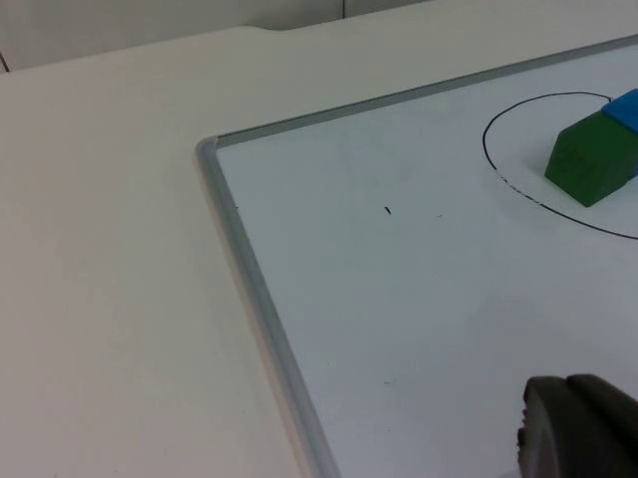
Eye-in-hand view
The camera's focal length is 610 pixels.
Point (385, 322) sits 45.2cm from the camera.
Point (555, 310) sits 45.6cm from the camera.
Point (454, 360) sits 43.0cm from the camera.
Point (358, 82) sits 66.1cm from the camera.
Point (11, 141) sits 60.2cm from the camera.
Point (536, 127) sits 60.0cm from the camera.
